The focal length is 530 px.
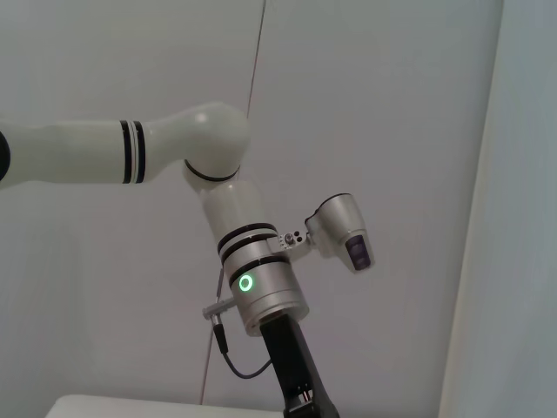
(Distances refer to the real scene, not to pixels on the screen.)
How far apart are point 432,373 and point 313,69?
488mm

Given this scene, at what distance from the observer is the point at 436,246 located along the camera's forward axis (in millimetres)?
793

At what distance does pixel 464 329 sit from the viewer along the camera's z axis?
796mm

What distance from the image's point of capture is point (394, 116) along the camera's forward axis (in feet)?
2.488

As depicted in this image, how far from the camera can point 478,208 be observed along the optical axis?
792 millimetres

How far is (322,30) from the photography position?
0.725 metres

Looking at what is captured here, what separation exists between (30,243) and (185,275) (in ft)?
0.689

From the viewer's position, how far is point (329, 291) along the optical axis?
2.534 feet

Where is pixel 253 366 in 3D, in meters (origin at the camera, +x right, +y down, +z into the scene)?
(-0.045, 0.230, 0.779)

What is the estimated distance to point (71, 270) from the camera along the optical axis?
0.729m

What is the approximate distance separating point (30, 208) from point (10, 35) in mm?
224

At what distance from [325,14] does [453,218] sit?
1.146 feet

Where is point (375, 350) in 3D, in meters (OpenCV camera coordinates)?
(0.136, 0.210, 0.793)

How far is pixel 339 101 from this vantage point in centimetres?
74.4

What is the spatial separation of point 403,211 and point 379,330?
182 millimetres

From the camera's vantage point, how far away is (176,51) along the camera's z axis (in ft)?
2.326

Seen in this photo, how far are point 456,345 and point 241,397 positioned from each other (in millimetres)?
333

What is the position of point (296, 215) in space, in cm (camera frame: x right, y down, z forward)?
(1.7, 0.8, 75.2)
